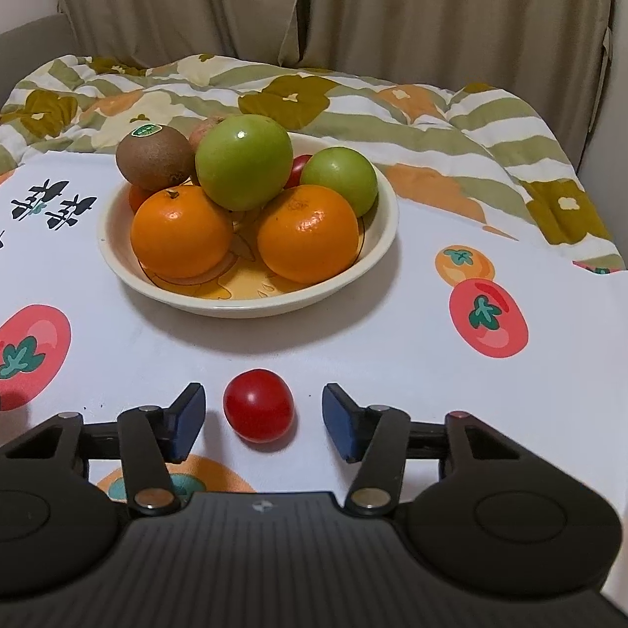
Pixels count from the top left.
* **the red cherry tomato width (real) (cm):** 3.1
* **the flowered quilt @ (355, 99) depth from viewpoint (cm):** 71.9
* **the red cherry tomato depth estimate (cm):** 15.4
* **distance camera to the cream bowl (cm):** 18.2
